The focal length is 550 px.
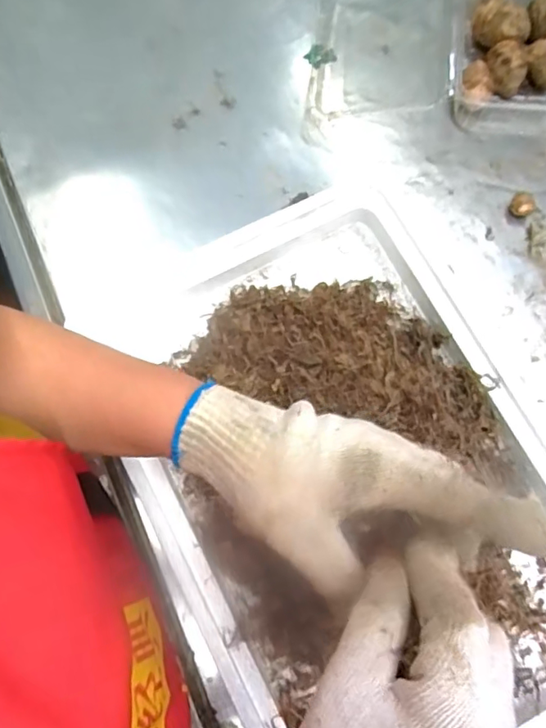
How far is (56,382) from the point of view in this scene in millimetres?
293

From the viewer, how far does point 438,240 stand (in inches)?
20.13

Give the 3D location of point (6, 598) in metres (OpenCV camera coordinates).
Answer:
(-0.094, 0.083, 0.191)

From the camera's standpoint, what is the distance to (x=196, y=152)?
20.97 inches

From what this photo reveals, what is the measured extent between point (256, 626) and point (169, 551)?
0.087 metres

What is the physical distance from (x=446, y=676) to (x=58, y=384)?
0.748 feet

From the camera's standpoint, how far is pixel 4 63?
55.0 centimetres

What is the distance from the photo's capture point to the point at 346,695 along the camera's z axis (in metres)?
0.222

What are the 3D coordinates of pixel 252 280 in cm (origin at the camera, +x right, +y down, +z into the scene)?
(-1.8, -7.2, 47.7)

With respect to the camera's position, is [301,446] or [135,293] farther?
[135,293]

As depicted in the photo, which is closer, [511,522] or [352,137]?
[511,522]

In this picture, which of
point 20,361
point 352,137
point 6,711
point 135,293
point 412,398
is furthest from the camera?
point 352,137

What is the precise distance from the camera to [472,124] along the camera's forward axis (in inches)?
21.12

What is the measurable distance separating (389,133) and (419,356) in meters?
0.245

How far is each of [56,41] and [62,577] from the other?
0.537m

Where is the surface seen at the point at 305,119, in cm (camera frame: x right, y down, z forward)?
(3.2, -23.8, 54.6)

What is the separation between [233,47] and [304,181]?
0.572 ft

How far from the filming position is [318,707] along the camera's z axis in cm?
22.6

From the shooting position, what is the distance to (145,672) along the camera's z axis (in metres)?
0.314

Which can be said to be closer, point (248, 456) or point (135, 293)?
point (248, 456)

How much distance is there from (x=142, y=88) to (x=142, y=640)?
1.595 feet

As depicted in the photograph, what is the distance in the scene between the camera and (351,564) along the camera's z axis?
0.870 ft

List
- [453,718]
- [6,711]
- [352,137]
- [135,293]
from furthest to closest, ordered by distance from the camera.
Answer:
[352,137] > [135,293] > [453,718] > [6,711]
